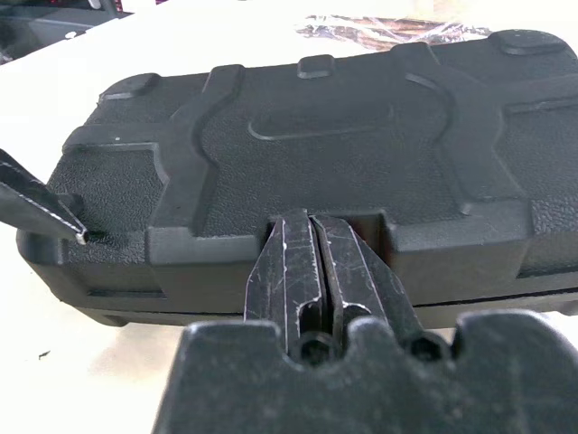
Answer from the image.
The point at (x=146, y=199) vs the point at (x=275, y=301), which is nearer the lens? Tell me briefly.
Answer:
The point at (x=275, y=301) is closer.
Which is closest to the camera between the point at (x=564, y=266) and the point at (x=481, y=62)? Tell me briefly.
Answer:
The point at (x=564, y=266) is closer.
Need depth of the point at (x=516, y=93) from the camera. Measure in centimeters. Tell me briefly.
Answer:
Its depth is about 13.2 centimeters.
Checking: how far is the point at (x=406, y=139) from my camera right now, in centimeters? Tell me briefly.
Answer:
Close to 12.4 centimeters.
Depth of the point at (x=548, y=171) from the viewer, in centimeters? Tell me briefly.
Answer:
10.6 centimeters or so.
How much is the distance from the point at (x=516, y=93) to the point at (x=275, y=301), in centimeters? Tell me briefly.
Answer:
Roughly 12.8 centimeters in a straight line.
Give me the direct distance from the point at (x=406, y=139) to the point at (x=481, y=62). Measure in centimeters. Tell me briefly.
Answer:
approx 6.3 centimeters
